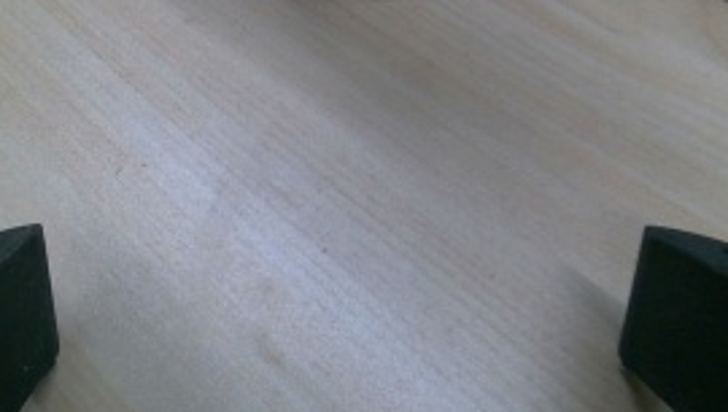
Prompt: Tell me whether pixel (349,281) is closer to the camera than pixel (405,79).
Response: Yes.

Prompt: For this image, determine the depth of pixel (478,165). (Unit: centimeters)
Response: 11.7 centimetres.

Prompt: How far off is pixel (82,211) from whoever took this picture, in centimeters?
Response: 10.2 centimetres.

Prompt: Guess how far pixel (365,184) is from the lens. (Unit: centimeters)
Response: 11.2 centimetres.

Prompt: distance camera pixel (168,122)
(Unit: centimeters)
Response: 11.3 centimetres.

